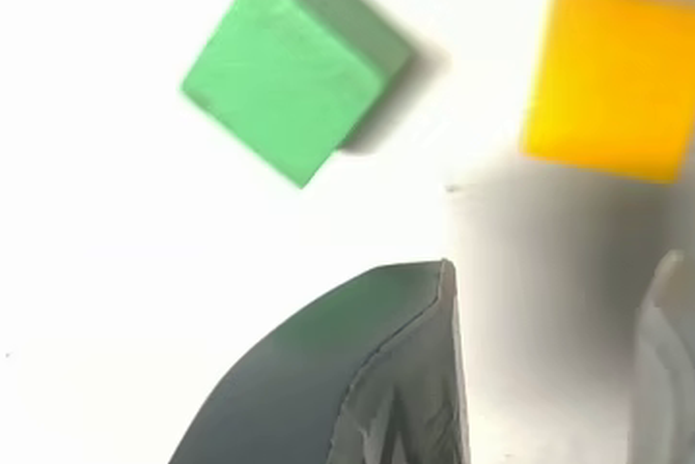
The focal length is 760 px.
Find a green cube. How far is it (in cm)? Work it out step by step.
Position in the image: (296, 62)
Opposite edges: (230, 8), (363, 117)
Apparent span = sqrt((363 - 230)^2 + (117 - 8)^2) = 172 px
True span ≈ 4.0 cm
Depth = focal length * true span / apparent span = 760 * 4.0 / 172 = 17.7 cm
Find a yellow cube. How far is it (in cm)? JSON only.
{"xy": [632, 47], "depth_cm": 16.9}
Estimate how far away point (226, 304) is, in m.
0.269
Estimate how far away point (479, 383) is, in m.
0.274
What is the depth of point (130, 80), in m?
0.229
